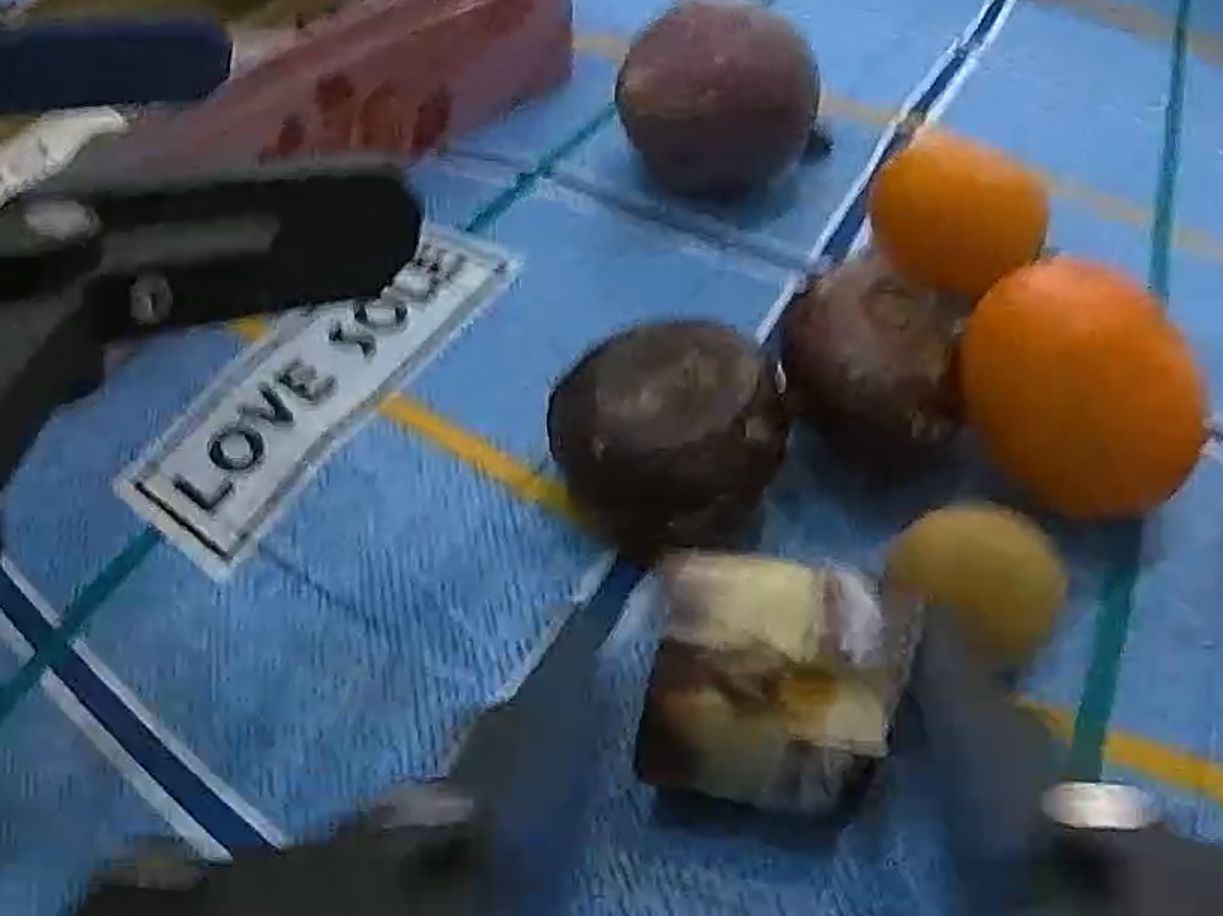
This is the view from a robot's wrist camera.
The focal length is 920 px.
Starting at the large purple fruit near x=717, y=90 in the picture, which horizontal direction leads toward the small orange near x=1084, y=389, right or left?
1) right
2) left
1)
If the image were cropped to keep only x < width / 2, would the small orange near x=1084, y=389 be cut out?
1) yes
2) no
1)
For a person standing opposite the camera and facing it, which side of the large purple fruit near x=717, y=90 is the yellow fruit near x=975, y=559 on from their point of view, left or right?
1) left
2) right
1)
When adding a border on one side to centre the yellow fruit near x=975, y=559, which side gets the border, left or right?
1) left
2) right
2)
